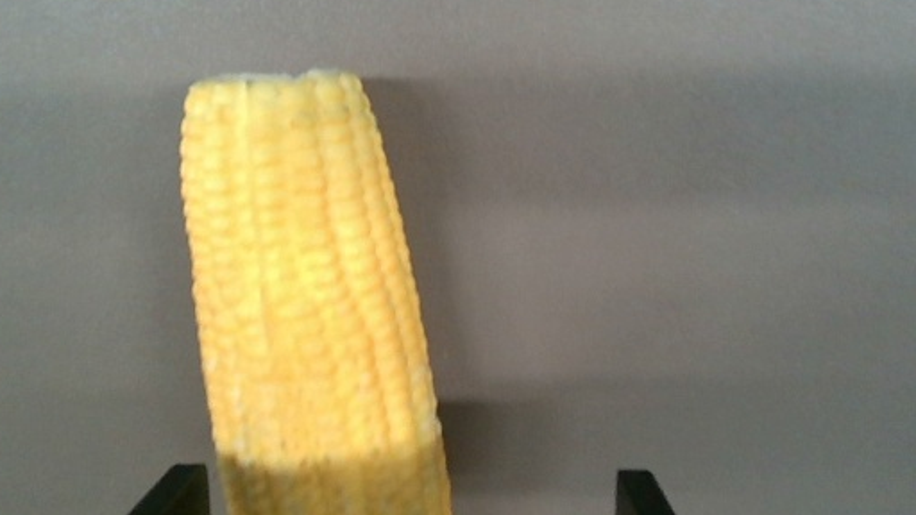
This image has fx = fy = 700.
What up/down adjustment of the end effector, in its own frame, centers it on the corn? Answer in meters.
The tool-frame vertical offset from the gripper line to the corn comes out to 0.036 metres up.

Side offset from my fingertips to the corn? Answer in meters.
Measured left/right from the fingertips, the corn sits 0.017 metres to the left.

